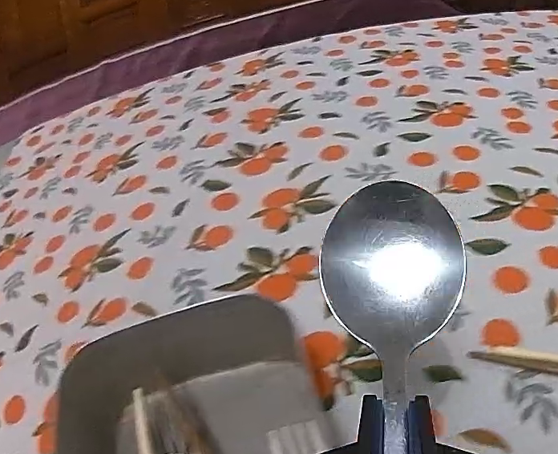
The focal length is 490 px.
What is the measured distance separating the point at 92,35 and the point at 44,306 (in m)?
1.029

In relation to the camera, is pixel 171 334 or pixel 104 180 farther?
pixel 104 180

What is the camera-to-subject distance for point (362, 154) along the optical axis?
15.18 inches

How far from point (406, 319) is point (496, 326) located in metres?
0.138

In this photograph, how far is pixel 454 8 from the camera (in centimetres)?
94.5

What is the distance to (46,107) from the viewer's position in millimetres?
1025

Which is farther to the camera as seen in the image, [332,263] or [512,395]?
[512,395]

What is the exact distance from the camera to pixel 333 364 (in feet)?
0.822

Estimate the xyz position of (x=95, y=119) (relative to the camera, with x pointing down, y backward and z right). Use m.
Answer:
(-0.136, -0.580, -0.233)

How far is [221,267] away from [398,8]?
869 millimetres

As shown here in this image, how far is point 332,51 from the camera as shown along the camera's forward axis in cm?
56.3

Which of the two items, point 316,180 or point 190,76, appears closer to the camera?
point 316,180

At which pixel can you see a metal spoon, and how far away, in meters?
(394,265), 0.138 meters

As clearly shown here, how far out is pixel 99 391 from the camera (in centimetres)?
23.7

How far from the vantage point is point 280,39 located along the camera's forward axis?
953 mm

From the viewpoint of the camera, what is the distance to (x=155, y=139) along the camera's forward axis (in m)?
0.491

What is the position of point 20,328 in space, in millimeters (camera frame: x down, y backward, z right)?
(68, -335, -202)

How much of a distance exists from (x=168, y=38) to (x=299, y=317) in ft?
3.548
